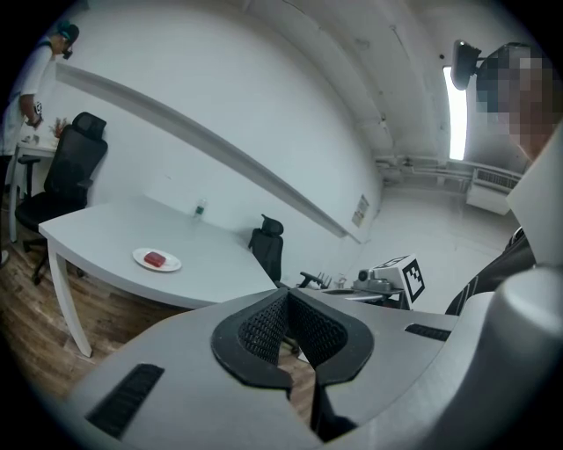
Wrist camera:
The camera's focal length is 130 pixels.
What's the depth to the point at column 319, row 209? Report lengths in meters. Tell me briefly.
About 1.76 meters.
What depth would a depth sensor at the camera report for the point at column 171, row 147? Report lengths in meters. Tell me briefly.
I'd say 0.85 meters.
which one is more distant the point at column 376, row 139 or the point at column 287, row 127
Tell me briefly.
The point at column 376, row 139 is further.
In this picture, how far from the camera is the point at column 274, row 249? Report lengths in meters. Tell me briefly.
Close to 1.36 meters.
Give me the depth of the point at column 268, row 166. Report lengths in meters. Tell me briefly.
I'd estimate 1.23 meters.
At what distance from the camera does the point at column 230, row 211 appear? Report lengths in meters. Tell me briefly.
Close to 1.30 meters.
